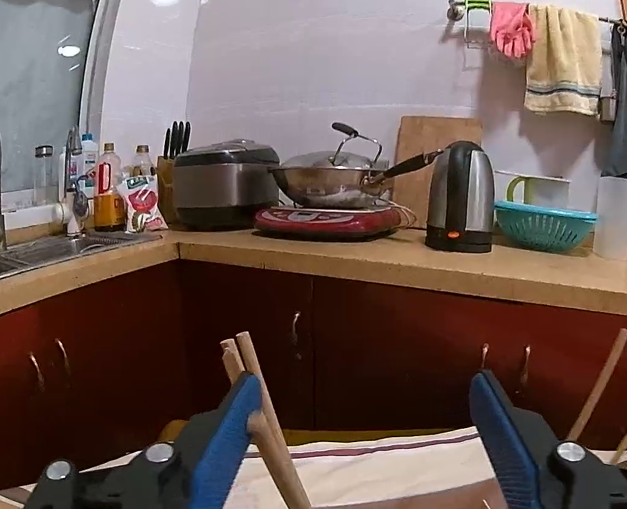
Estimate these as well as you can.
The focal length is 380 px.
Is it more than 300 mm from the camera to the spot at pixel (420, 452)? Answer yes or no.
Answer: Yes
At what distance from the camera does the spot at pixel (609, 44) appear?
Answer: About 743 mm
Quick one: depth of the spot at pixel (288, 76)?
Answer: About 1268 mm
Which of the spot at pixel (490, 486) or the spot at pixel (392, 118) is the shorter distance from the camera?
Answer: The spot at pixel (490, 486)
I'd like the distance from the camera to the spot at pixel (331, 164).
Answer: About 837 mm
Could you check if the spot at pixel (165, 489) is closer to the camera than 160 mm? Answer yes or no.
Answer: Yes
